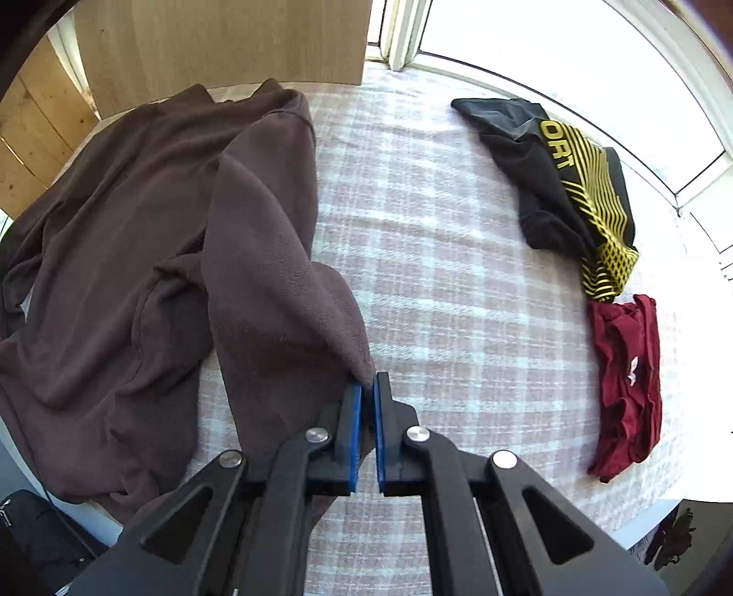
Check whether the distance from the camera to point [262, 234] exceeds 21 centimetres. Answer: No.
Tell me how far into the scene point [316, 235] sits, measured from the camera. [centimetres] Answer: About 16.8 centimetres.
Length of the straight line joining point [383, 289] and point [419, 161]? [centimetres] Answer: About 11.3 centimetres.
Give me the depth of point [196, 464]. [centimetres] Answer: About 12.0 centimetres.
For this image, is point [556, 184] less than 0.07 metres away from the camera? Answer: No.
